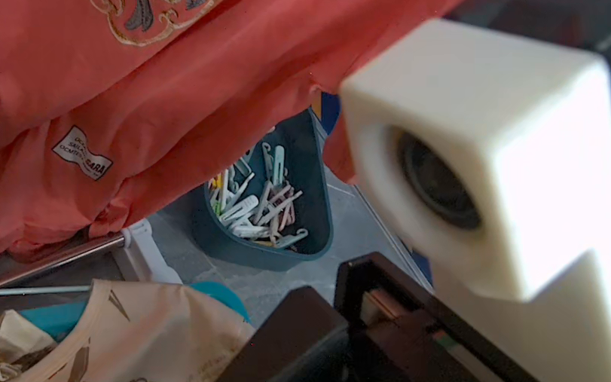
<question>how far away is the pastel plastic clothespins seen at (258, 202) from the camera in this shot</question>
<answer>60.0 centimetres</answer>
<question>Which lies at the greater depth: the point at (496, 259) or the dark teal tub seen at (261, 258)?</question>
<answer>the dark teal tub seen at (261, 258)</answer>
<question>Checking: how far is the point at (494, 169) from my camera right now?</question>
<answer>6.9 centimetres</answer>
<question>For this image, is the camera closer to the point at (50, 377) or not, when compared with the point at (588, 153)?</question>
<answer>no</answer>
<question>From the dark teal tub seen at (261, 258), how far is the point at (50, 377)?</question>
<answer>27.2 centimetres</answer>
